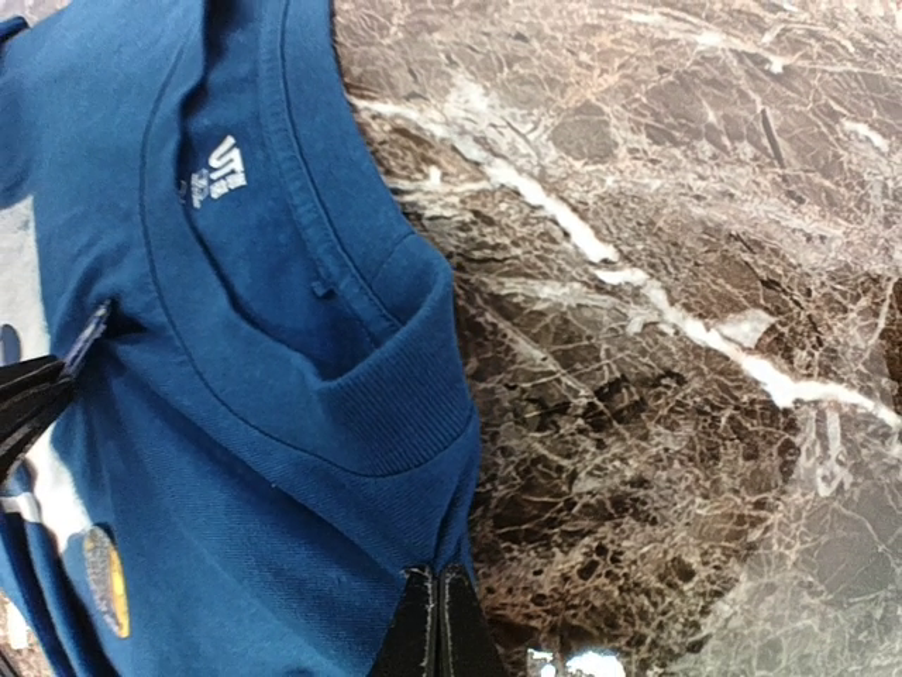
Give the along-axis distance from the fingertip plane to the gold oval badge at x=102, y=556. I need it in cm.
2.2 centimeters
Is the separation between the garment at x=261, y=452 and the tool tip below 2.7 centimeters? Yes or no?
no
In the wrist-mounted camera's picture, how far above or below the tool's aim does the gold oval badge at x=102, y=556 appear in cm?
down by 3.9 centimeters
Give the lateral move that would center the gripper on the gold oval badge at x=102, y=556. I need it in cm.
left by 12.0 centimeters
